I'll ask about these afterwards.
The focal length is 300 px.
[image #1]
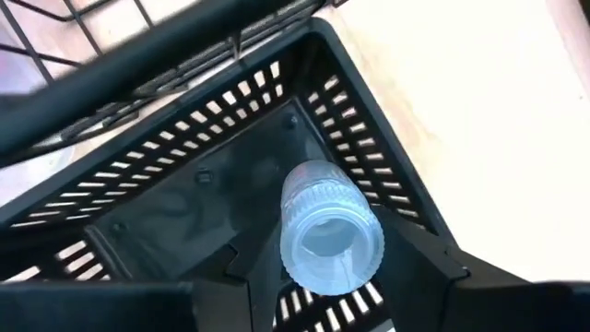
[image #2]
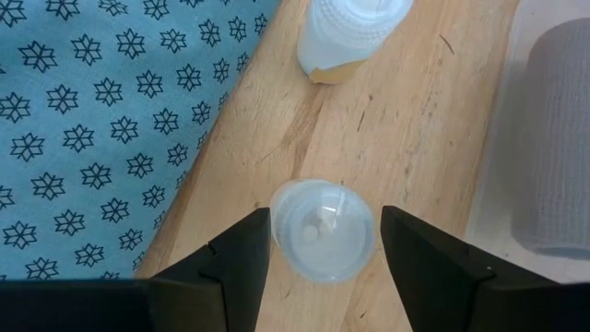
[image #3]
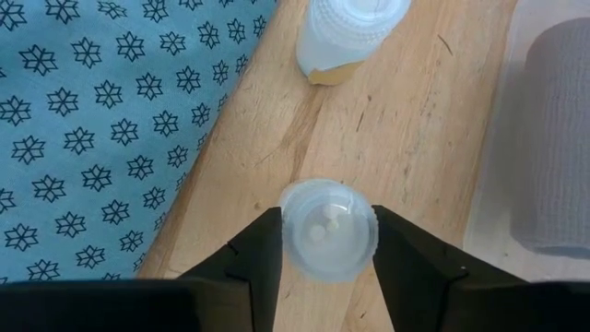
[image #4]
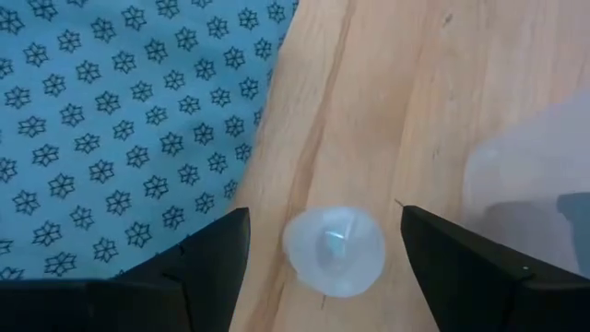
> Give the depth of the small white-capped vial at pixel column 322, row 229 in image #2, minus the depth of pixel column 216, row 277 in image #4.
0.9 inches
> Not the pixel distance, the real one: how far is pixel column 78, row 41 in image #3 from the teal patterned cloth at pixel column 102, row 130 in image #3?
1.3 inches
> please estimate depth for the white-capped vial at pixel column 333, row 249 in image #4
6.5 inches
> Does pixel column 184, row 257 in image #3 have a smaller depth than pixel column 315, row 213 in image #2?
no
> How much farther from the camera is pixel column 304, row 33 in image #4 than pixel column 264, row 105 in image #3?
1.4 inches
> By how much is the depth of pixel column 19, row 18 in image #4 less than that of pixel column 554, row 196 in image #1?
1.9 inches
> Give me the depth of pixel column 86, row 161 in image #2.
4.3 inches
